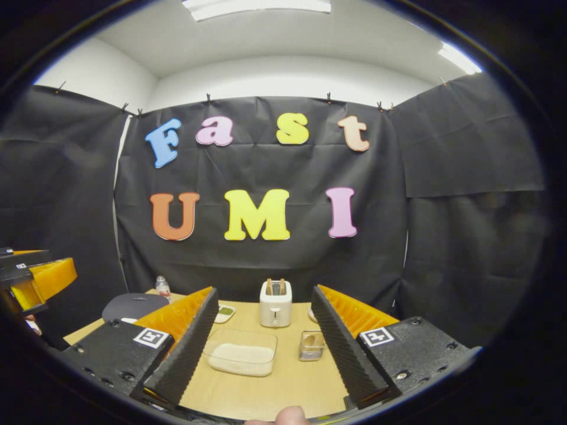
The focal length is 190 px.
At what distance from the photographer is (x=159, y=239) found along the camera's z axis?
3.047 ft

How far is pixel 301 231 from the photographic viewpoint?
1028 millimetres

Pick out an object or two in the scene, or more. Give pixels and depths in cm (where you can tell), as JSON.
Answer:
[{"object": "white toaster", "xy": [276, 304], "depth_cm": 62.5}, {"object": "small clear chopstick holder", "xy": [311, 345]}]

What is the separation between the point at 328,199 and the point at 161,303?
38.81 inches

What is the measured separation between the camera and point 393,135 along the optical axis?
1159 mm

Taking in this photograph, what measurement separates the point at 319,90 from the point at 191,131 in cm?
107.4

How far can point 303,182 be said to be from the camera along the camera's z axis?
107.8cm

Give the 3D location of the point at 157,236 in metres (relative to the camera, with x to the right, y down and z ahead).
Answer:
(-0.736, 0.159, 0.925)

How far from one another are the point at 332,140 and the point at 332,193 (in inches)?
16.14

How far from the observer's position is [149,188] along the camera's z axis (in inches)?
36.08

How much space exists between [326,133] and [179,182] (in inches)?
39.08

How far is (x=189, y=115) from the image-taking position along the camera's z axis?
100.3 centimetres

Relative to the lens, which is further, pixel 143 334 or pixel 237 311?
pixel 237 311

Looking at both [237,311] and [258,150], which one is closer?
[237,311]

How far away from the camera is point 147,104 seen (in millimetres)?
998

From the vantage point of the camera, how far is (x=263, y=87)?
1.170 m

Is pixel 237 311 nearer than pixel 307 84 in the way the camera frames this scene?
Yes

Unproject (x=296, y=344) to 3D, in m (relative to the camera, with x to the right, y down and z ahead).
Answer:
(0.066, 0.529, 0.517)
